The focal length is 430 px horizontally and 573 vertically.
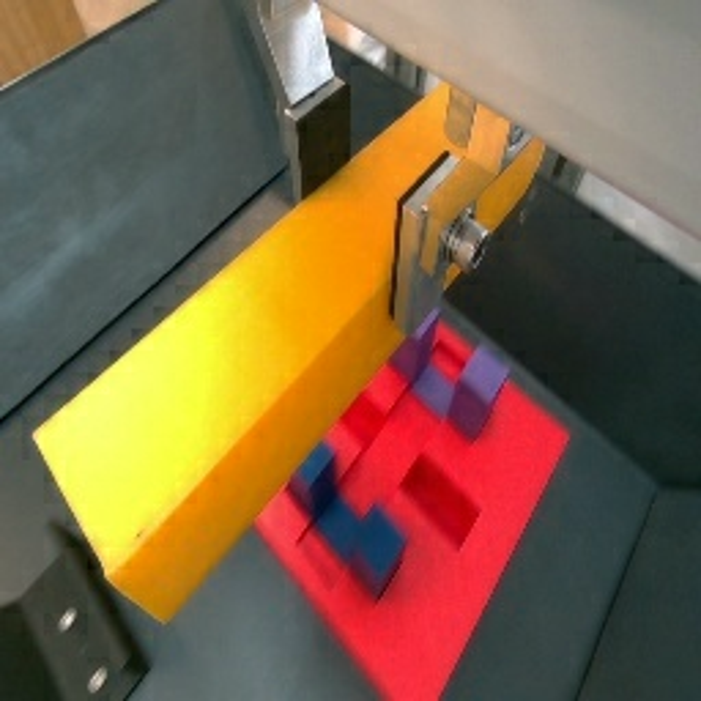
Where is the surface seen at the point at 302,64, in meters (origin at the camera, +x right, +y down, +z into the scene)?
(-0.013, -0.070, 0.138)

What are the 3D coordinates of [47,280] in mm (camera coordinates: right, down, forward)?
(-325, -58, 467)

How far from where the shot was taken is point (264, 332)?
0.131 metres

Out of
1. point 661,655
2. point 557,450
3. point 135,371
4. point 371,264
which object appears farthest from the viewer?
point 557,450

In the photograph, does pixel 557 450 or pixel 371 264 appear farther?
pixel 557 450

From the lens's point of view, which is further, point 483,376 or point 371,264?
point 483,376

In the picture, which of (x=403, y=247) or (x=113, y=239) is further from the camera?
(x=113, y=239)

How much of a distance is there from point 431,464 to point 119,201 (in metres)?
0.421

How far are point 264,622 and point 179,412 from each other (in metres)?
0.305

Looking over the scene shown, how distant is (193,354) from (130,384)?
18 mm

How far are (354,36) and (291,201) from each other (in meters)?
0.221

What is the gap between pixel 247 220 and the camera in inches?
22.53

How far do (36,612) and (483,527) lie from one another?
1.272 feet

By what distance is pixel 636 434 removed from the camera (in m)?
0.411

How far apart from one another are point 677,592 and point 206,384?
0.397 m

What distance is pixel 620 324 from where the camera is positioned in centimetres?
37.4

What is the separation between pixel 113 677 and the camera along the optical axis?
348 millimetres

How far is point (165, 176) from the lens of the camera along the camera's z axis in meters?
0.529

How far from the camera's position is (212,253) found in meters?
0.550

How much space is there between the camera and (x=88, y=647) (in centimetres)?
35.8

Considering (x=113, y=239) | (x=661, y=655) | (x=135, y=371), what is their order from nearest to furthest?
(x=135, y=371), (x=661, y=655), (x=113, y=239)

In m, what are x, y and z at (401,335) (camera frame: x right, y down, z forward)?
(0.023, -0.004, 0.170)

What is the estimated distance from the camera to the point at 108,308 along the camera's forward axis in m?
0.499
